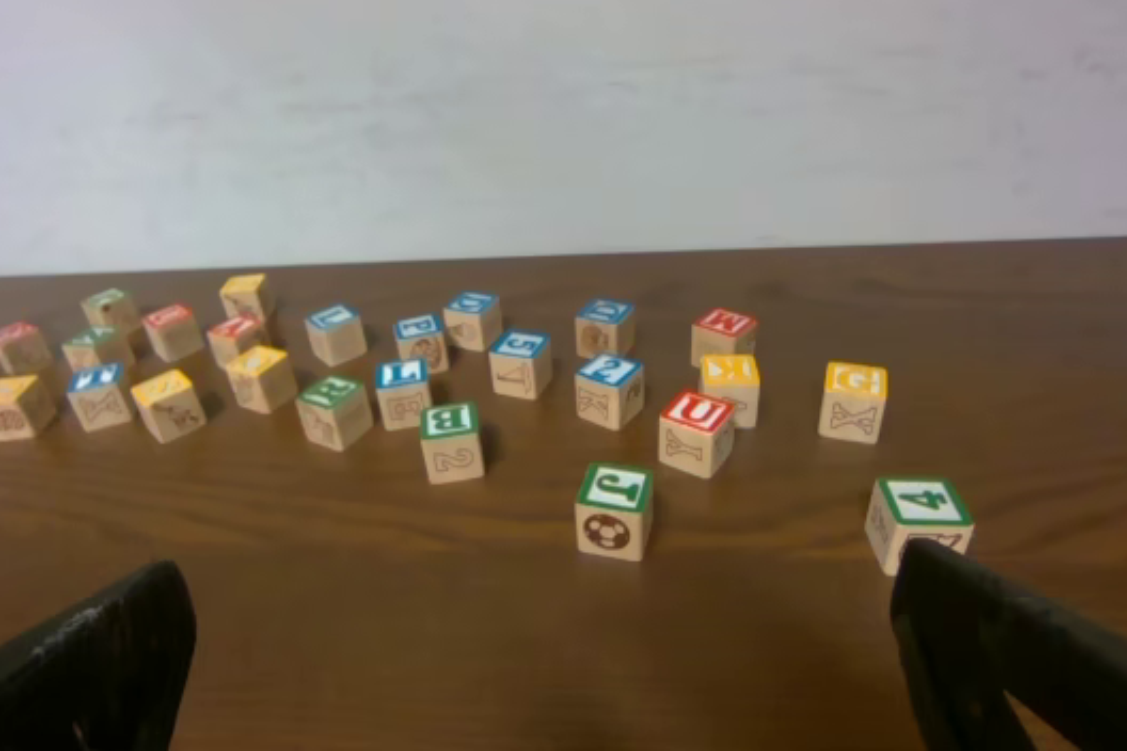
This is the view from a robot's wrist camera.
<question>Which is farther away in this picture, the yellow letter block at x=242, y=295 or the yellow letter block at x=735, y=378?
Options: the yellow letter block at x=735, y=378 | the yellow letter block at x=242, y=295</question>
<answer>the yellow letter block at x=242, y=295</answer>
